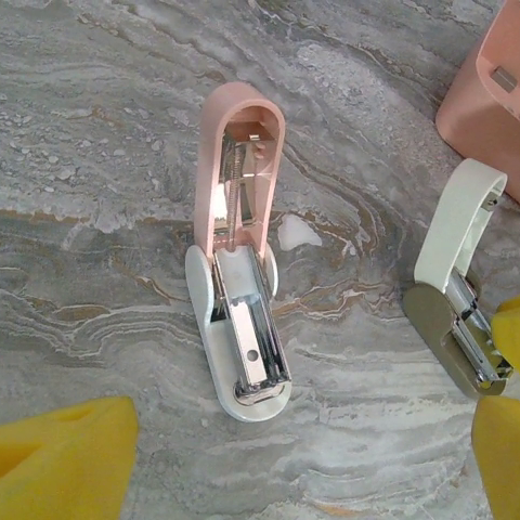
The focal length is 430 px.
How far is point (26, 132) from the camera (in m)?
0.162
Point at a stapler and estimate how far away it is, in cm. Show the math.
Position in the image: (232, 275)
Edges: (232, 82), (240, 419)
Size in the image = sqrt((240 - 232)^2 + (419 - 82)^2) = 337 px
True size ≈ 11.0 cm
Depth = focal length * true size / size in the image = 430 * 11.0 / 337 = 14.0 cm
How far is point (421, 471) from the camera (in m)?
0.175
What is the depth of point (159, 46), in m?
0.205
